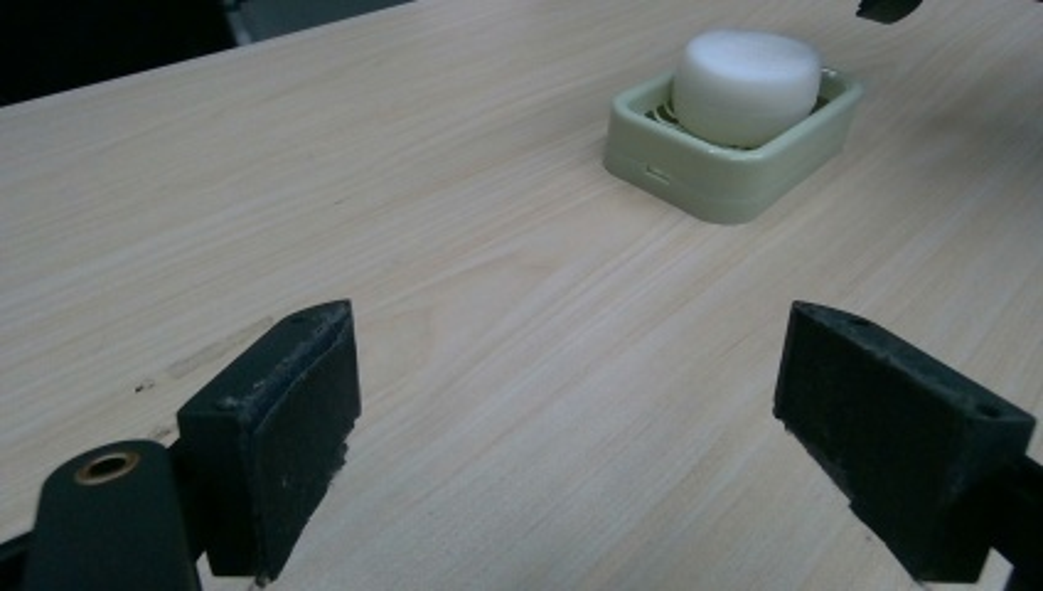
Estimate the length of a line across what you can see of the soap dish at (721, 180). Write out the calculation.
True size ≈ 12.5 cm
Opposite edges: (605, 152), (841, 144)
Size in pixels = √((841 − 605)² + (152 − 144)²) = 236 px
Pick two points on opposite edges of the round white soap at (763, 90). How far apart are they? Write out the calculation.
True size ≈ 6.5 cm
Opposite edges: (674, 80), (815, 97)
Size in pixels = √((815 − 674)² + (97 − 80)²) = 142 px
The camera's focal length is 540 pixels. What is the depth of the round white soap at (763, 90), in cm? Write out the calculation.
Depth = focal length × true size ÷ size in pixels = 540 × 6.5 ÷ 142 = 24.7 cm
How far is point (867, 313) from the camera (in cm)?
21.0
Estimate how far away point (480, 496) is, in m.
0.16
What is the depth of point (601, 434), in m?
0.18
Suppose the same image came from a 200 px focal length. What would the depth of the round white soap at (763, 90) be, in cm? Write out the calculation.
Depth = focal length × true size ÷ size in pixels = 200 × 6.5 ÷ 142 = 9.2 cm
